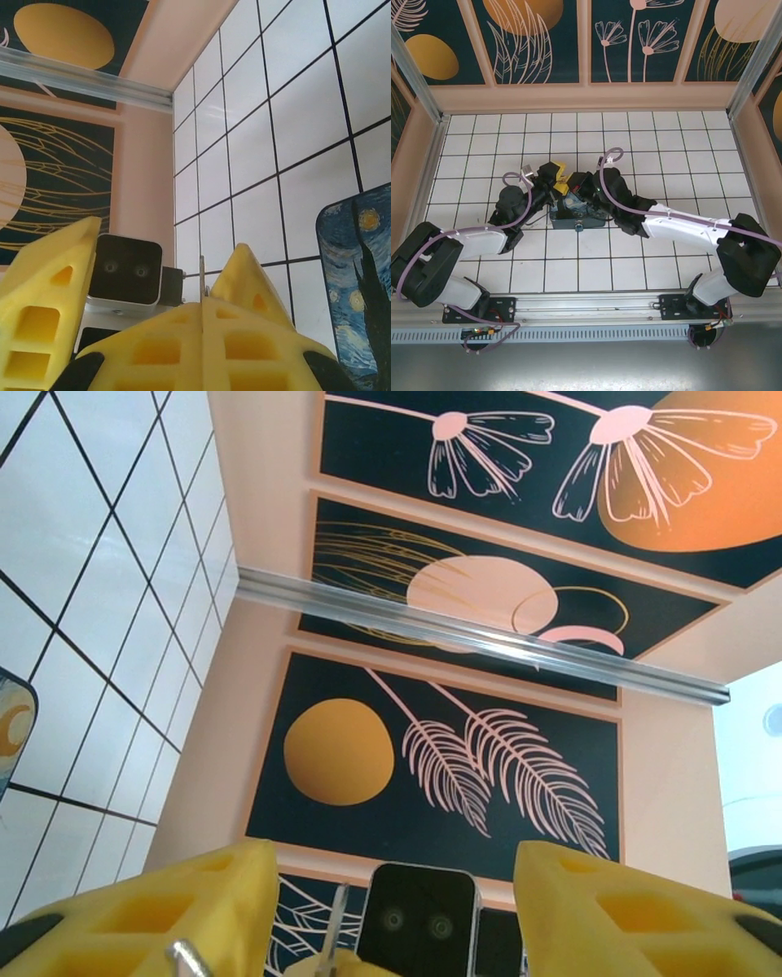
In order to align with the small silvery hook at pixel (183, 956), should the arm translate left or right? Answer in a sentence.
With respect to the fingers, the small silvery hook at pixel (183, 956) is located on the left.
